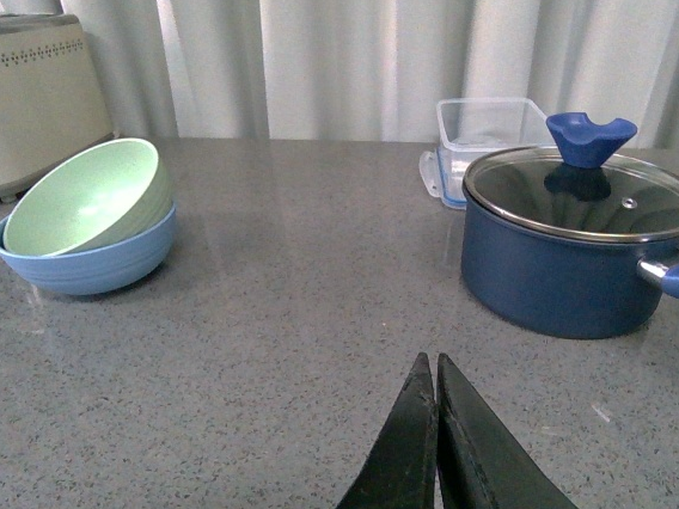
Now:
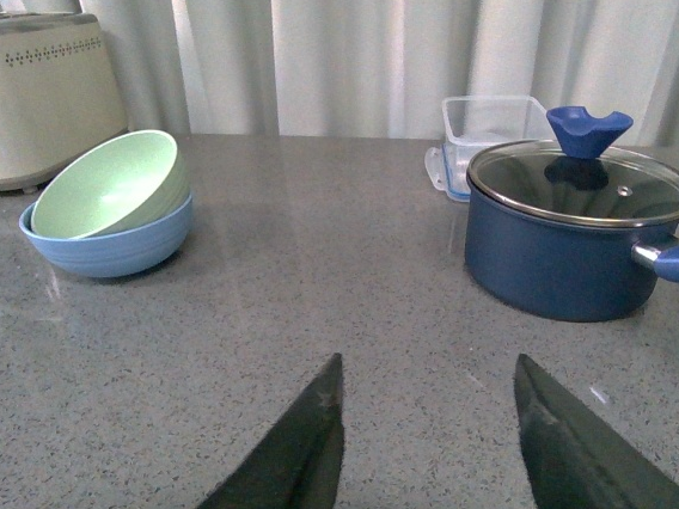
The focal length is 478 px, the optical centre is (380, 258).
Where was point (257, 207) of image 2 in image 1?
[245, 216]
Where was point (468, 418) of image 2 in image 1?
hidden
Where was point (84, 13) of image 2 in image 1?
[65, 14]
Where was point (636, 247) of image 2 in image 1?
[641, 263]
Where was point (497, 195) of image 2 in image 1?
[495, 207]
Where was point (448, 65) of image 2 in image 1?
[443, 66]
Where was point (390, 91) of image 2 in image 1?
[383, 93]
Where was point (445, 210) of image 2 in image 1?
[440, 218]
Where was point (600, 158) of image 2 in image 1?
[602, 166]
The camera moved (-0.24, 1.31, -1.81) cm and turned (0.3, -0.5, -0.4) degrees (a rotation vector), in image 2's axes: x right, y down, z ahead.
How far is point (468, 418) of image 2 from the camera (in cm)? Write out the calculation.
Same point in image 1: hidden, so can't triangulate
Depth by eye: about 28.2 cm
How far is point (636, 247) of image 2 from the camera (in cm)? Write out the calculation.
Same point in image 1: (641, 263)
Lens distortion: small
With the camera's turn undone = (641, 263) rotated by (-0.3, 0.5, 0.4) degrees = (646, 267)
Parallax in y = 267 - 247 = 20 px
Pixels from centre = 267 - 258 = 9 px
Depth = (focal length * move down - pixels from centre * move ahead) / parallax = (478 * 1.31 - 9 * (-1.81)) / 20 = (626.18 - (-16.29)) / 20 = 642.47 / 20 = 32.1 cm
